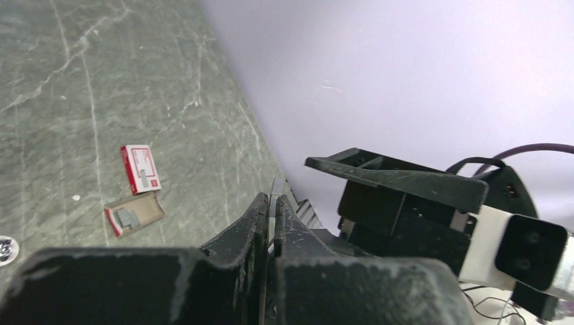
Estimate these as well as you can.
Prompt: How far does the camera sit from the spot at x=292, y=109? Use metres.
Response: Roughly 0.777 metres

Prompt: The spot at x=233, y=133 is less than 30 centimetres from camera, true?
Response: Nope

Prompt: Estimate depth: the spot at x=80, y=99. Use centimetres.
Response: Roughly 37.8 centimetres

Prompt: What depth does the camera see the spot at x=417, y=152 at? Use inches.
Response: Roughly 27.5 inches

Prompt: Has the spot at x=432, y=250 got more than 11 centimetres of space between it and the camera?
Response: Yep

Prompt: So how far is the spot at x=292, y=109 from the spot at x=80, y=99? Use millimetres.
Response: Roughly 493 millimetres

